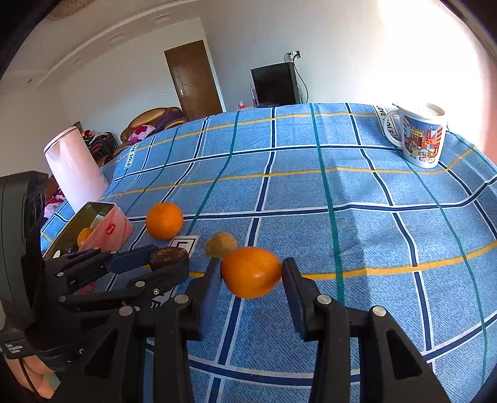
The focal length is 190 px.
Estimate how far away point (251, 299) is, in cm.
13.8
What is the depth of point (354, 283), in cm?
12.2
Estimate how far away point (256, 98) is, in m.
1.942
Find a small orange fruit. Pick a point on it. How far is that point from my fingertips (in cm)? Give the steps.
Where the fingertips would meet: pixel (252, 266), depth ≈ 12.9 cm
Small orange fruit: pixel (251, 270), depth ≈ 10.7 cm
Forward = object depth − fingertip depth = 10.7 − 12.9 = -2.2 cm
Right of the fingertips ≈ -0.1 cm
Down from the fingertips ≈ -0.3 cm
Straight-line distance = √(forward² + right² + down²) = √((-2.2)² + (-0.1)² + (-0.3)²) = 2.2 cm
